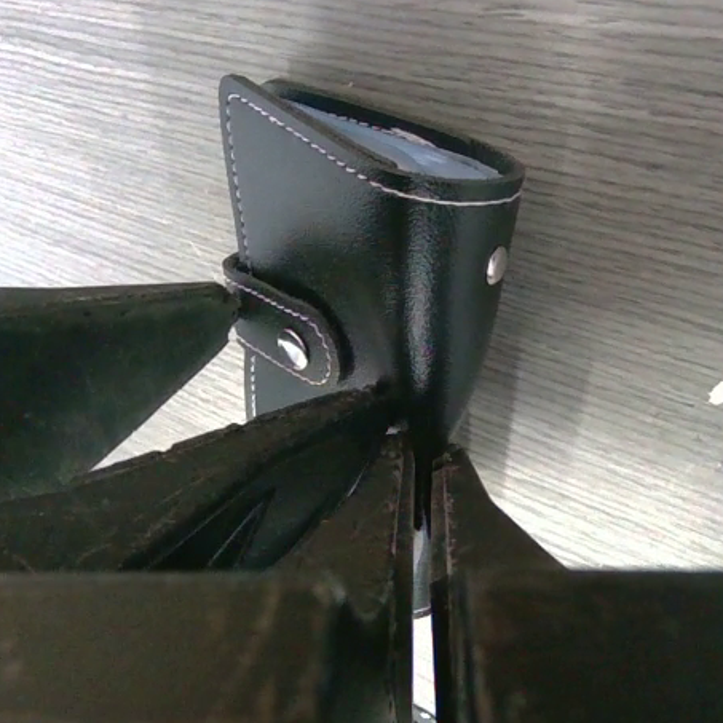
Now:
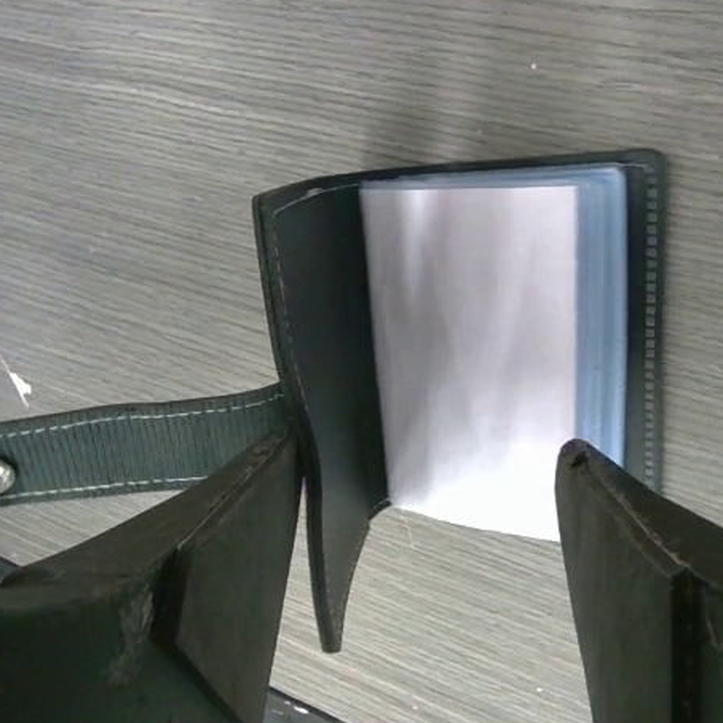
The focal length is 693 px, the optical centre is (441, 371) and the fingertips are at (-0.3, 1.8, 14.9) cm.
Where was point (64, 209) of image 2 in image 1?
out of view
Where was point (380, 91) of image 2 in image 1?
[236, 37]
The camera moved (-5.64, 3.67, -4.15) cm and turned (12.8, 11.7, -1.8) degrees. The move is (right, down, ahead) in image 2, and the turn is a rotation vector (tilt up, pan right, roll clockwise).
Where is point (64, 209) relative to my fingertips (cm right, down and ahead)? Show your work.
In image 1: out of view, so can't triangulate
Depth ~ 24.4 cm
Right of the camera = (x - centre x) * depth / focal length = (64 - 441) * 24.4 / 693 = -13.3 cm
Down from the camera = (y - centre y) * depth / focal length = (209 - 371) * 24.4 / 693 = -5.7 cm
Offset = (right, down, depth) - fingertips = (-13.3, -5.7, 24.4) - (-0.3, 1.8, 14.9) = (-13.0, -7.5, 9.5) cm
Between the fingers? no
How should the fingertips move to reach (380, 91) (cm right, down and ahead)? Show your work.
In image 1: (236, 37)
Lens distortion: small
With the camera's turn undone = (236, 37) rotated by (-12.8, -11.7, 1.8) degrees = (103, 185)
Parallax in x = 103 - 380 = -277 px
Pixels from centre = 103 - 441 = -338 px
Depth = (focal length * move right - pixels from centre * move ahead) / parallax = (693 * (-5.64) - (-338) * (-4.15)) / (-277) = (-3908.52 - 1402.7) / (-277) = -5311.22 / (-277) = 19.2 cm
Right of the camera = (x - centre x) * depth / focal length = (380 - 441) * 19.2 / 693 = -1.7 cm
Down from the camera = (y - centre y) * depth / focal length = (91 - 371) * 19.2 / 693 = -7.8 cm
Offset = (right, down, depth) - fingertips = (-1.7, -7.8, 19.2) - (-0.3, 1.8, 14.9) = (-1.4, -9.6, 4.3) cm
Between the fingers? no
